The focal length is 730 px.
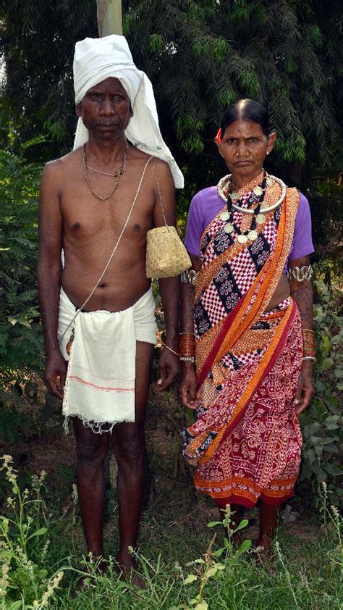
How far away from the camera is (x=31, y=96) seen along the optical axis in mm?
8094

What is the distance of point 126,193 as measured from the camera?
3143 mm

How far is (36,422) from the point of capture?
5.15m

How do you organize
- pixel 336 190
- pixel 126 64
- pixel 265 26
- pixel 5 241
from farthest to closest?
1. pixel 336 190
2. pixel 265 26
3. pixel 5 241
4. pixel 126 64

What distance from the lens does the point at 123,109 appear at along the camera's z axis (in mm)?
3047

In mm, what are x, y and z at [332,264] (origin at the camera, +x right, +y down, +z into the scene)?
(1979, -494, 8922)

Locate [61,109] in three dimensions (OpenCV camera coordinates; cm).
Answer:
(-109, -194, 719)

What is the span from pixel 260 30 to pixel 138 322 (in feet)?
16.2

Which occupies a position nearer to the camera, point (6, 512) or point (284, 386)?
point (284, 386)

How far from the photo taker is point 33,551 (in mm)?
3191

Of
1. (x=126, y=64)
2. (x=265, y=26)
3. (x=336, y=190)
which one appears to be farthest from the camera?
(x=336, y=190)

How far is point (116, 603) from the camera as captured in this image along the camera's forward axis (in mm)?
2744

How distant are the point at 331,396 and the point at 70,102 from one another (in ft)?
15.1

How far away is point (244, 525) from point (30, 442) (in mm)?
2727

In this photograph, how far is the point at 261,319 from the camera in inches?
131

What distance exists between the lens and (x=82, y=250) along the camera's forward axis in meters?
3.13

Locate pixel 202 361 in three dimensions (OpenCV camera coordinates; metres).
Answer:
(0.15, 0.26, 3.41)

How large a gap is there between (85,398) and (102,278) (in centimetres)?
53

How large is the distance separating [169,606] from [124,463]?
2.26 feet

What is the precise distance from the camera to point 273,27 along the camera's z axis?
23.3ft

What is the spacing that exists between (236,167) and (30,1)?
15.9 ft

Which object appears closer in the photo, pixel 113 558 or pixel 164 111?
pixel 113 558

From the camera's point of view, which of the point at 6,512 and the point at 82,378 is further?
the point at 6,512
